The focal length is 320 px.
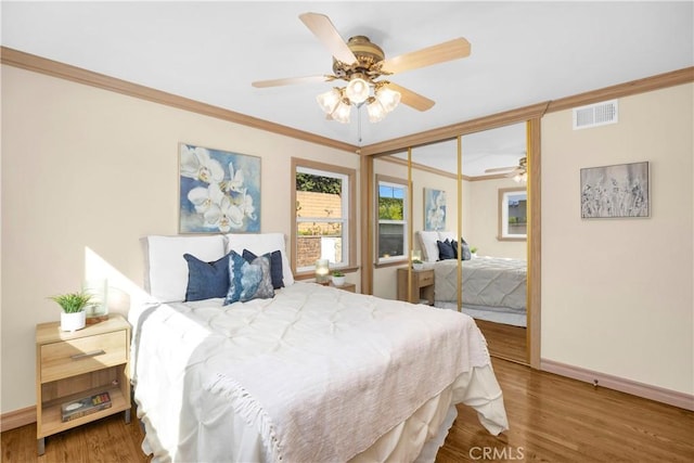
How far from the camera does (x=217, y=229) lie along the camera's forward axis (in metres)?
3.02

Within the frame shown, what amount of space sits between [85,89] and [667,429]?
4.61m

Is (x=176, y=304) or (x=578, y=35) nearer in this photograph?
(x=578, y=35)

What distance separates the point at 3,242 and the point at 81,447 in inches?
53.3

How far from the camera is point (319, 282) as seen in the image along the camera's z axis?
3744 mm

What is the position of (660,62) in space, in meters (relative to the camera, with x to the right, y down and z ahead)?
(2.18, -1.18, 2.23)

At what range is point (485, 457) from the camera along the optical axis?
1802mm

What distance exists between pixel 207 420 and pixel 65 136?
89.9 inches

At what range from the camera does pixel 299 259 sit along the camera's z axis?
392 cm

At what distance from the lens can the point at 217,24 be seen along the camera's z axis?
5.92 feet

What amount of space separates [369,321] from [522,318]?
2093mm

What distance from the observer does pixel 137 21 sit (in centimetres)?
178

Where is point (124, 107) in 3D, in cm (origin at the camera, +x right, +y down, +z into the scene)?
(-174, -97, 250)

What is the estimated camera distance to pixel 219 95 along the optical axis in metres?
2.77

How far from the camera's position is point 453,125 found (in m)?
3.51

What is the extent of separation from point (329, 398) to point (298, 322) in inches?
29.0

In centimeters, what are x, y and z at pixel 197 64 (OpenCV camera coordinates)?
(-104, -117, 224)

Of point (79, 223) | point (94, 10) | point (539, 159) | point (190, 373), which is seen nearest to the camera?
point (190, 373)

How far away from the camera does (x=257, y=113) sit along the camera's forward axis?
125 inches

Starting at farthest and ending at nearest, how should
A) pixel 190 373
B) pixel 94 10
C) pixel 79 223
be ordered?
pixel 79 223
pixel 94 10
pixel 190 373

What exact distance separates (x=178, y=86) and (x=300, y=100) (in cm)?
99

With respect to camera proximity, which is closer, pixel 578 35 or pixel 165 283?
pixel 578 35

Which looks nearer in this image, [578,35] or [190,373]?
[190,373]
